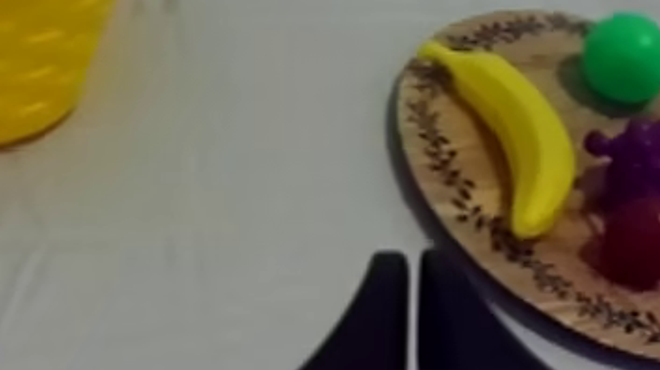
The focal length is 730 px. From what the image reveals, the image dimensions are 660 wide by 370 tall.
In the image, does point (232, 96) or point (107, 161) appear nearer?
point (107, 161)

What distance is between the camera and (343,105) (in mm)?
459

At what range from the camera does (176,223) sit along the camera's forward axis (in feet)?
1.209

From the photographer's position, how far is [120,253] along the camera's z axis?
1.143ft

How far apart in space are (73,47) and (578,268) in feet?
0.961

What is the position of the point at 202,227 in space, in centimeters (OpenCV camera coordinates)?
(-6.6, 2.2, 37.0)

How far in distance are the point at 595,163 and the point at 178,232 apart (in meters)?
0.269

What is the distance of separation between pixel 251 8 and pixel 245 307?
0.264 meters

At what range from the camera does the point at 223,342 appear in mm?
321

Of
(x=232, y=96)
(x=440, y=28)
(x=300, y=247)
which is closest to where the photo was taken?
(x=300, y=247)

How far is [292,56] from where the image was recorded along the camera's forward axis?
487 mm

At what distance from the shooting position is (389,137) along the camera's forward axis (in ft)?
1.460

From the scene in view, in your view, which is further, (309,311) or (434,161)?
(434,161)

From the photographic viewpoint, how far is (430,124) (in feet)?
1.443

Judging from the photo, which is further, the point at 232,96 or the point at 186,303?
the point at 232,96

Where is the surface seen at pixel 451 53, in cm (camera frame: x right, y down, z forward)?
(7.9, -8.6, 46.2)

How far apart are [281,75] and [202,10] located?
3.58 inches

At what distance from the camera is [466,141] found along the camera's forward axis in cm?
43.9

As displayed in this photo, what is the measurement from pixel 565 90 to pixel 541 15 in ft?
0.289

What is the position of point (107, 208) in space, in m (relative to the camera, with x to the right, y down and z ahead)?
(-0.116, 0.013, 0.366)

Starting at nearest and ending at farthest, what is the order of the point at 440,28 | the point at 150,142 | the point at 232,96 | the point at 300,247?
the point at 300,247
the point at 150,142
the point at 232,96
the point at 440,28

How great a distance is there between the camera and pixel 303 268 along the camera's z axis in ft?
1.185

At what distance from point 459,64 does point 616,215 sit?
0.474 feet
